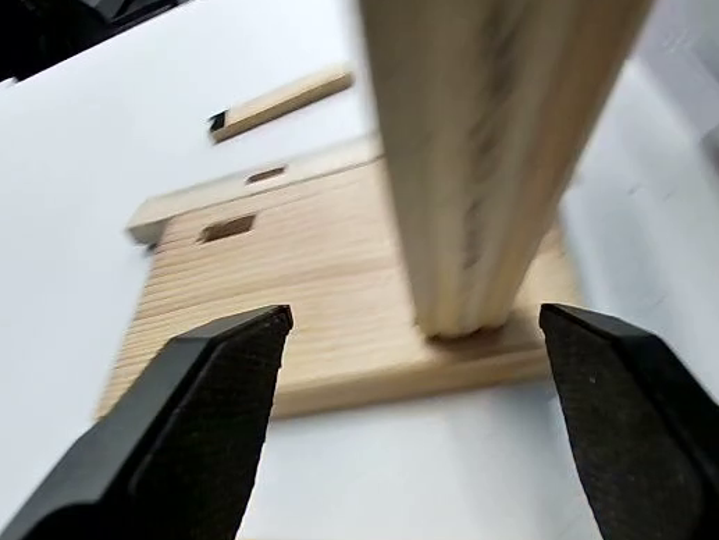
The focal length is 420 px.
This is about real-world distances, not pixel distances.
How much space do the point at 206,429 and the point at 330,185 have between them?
21.1 cm

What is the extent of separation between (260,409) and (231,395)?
1.4cm

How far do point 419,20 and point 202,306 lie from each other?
0.203m

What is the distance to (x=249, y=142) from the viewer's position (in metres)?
0.375

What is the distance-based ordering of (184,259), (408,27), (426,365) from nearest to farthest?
1. (408,27)
2. (426,365)
3. (184,259)

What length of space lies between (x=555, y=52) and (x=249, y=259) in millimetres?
209

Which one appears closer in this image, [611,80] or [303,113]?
[611,80]

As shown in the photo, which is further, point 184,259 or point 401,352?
point 184,259

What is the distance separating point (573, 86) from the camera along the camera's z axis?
0.067 meters

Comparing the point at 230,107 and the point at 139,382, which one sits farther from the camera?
the point at 230,107

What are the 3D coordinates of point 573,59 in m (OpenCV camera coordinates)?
(0.033, -0.032, 0.063)

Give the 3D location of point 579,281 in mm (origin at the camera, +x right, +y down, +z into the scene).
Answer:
(107, 6, 195)

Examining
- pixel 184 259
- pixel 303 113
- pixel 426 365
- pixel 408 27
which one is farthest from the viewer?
pixel 303 113

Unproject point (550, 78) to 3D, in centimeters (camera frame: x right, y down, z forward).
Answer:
(3.0, -3.0, 6.5)

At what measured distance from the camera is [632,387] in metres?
0.059

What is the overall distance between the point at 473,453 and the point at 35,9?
1488mm

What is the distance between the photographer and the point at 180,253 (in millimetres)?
274

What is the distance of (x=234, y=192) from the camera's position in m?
0.294

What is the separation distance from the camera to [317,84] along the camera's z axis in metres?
0.367

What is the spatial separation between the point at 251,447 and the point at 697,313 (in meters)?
0.186

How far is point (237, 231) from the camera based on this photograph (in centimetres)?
26.9

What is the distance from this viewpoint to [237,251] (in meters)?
0.257

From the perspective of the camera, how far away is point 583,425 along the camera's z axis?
0.074 meters
